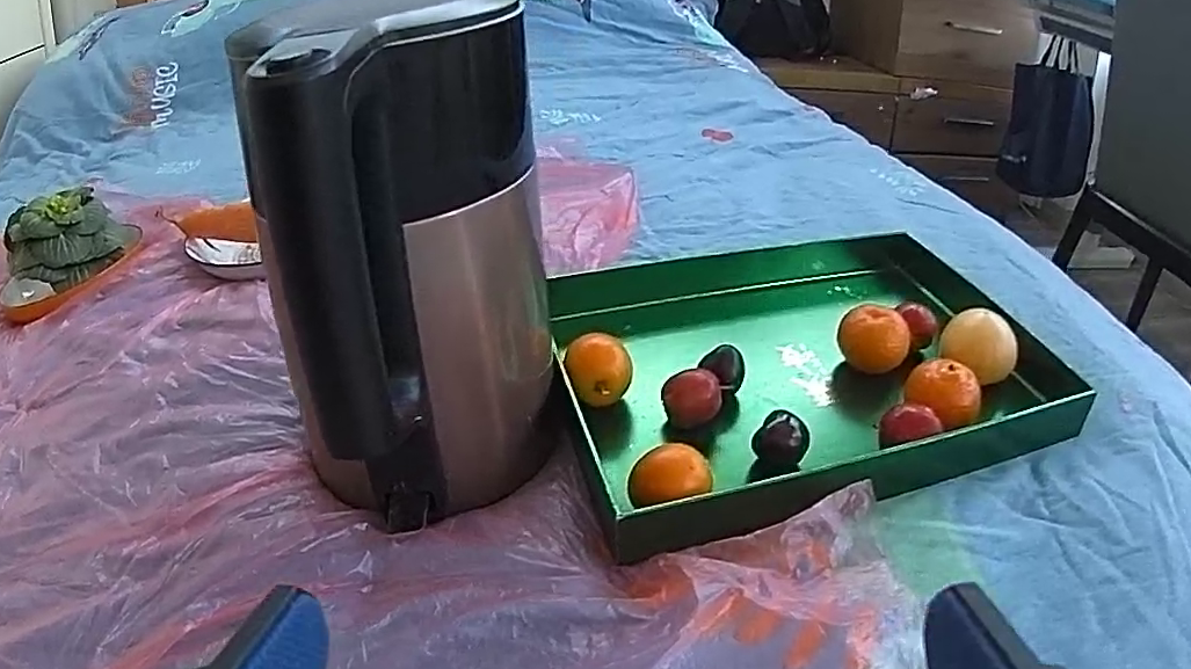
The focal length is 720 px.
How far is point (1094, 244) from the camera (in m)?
1.67
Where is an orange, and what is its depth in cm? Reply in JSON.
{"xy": [668, 475], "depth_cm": 31.7}
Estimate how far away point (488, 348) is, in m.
0.31
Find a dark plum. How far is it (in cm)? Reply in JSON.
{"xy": [778, 437], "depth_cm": 35.0}
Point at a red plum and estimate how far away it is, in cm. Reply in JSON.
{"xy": [689, 397], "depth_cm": 37.6}
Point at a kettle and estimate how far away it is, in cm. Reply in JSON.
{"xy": [402, 267], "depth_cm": 26.5}
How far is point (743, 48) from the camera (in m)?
1.62
